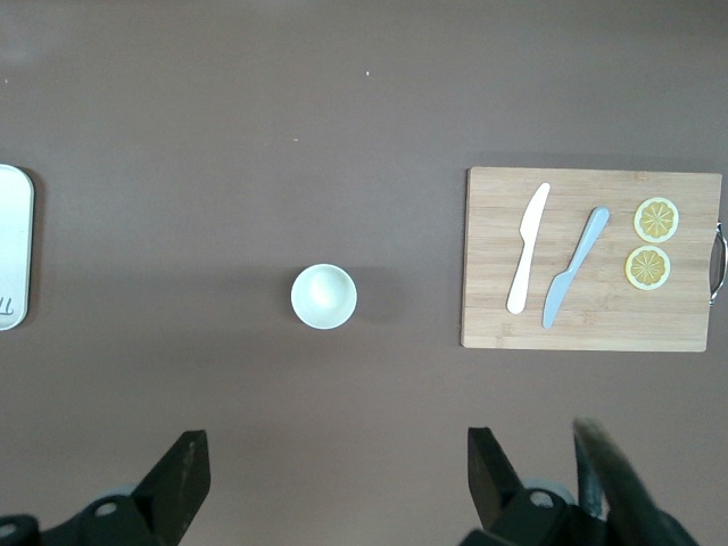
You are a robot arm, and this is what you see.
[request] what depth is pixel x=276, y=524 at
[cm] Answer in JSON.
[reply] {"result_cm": 61.7}
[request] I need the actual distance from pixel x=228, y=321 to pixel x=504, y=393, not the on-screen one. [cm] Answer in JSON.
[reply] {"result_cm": 38.9}
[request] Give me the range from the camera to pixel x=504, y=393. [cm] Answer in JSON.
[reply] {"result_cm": 60.2}
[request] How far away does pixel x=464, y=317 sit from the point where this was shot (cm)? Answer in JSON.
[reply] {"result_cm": 58.1}
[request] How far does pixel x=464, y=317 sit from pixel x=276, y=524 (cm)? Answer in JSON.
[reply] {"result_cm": 39.3}
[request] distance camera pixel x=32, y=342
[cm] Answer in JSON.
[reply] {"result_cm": 59.7}
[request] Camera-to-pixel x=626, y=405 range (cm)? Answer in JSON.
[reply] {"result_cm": 60.3}
